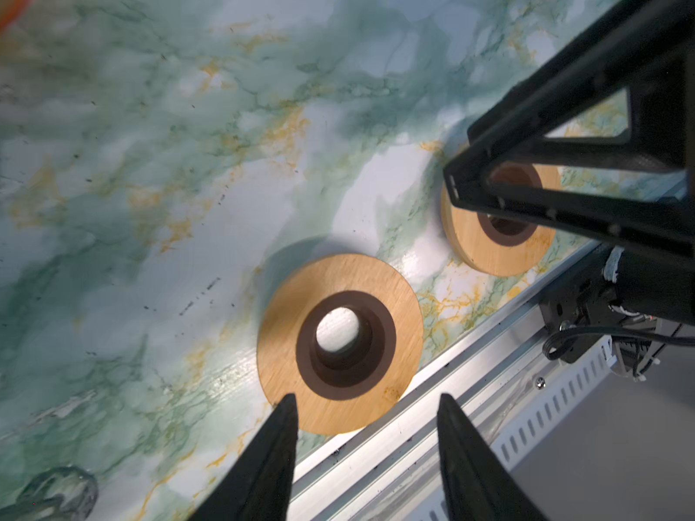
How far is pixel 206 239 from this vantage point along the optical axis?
0.170 meters

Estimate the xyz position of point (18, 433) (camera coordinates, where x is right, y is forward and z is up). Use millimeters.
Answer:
(-159, 159, -78)

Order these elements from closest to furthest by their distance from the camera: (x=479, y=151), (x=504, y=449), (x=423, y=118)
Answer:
1. (x=479, y=151)
2. (x=423, y=118)
3. (x=504, y=449)

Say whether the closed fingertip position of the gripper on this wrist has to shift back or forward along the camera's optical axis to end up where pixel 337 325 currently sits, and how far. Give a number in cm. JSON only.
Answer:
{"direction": "forward", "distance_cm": 10.2}

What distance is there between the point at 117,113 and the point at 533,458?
385mm

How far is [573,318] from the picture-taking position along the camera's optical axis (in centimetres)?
24.6

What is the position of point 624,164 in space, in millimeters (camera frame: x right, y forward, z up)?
(113, 109, 36)

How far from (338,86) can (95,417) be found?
21.9 centimetres

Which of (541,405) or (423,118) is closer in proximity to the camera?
(423,118)

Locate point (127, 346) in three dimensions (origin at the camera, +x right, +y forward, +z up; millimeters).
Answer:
(-116, 167, -42)

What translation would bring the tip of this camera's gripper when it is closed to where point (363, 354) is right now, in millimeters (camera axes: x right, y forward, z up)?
(6, 93, -11)

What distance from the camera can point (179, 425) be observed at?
0.587 ft

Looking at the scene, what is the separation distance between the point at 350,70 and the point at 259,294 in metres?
0.143

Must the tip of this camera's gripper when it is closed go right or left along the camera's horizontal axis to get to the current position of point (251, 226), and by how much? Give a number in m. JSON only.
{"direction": "left", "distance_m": 0.062}

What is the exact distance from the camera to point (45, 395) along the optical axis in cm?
16.0

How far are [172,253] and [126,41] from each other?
0.336 feet

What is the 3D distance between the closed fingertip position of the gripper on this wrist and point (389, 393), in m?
0.096

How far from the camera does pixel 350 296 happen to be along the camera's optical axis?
0.561 ft

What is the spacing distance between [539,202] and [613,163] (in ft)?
0.201

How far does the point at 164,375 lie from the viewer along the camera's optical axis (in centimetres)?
17.3

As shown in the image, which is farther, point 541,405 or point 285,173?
point 541,405

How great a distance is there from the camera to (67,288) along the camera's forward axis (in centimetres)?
15.6

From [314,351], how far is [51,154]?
16.0 centimetres

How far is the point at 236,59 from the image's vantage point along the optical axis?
0.162m

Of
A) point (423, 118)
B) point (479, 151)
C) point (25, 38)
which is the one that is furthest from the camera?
point (423, 118)

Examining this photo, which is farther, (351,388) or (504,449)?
(504,449)

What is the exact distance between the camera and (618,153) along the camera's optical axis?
4.24 inches
